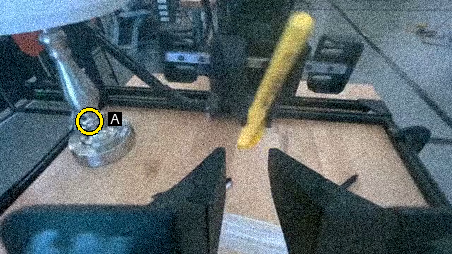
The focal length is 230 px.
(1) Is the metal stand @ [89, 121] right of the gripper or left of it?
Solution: left
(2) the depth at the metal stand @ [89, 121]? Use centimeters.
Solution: approximately 45.2 centimetres
